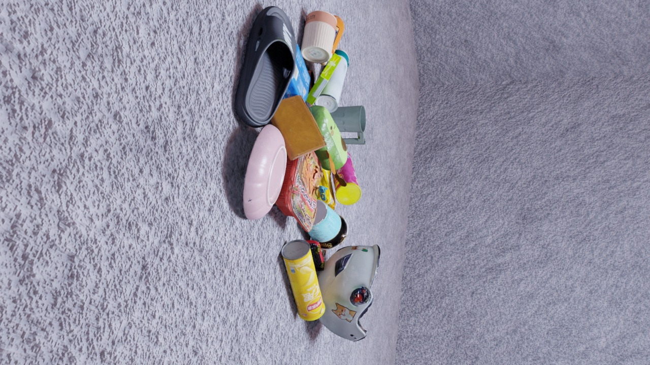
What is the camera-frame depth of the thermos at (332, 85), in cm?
136.4
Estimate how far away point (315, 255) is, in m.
1.230
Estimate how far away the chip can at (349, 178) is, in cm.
135.9
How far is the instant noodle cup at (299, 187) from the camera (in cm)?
107.2
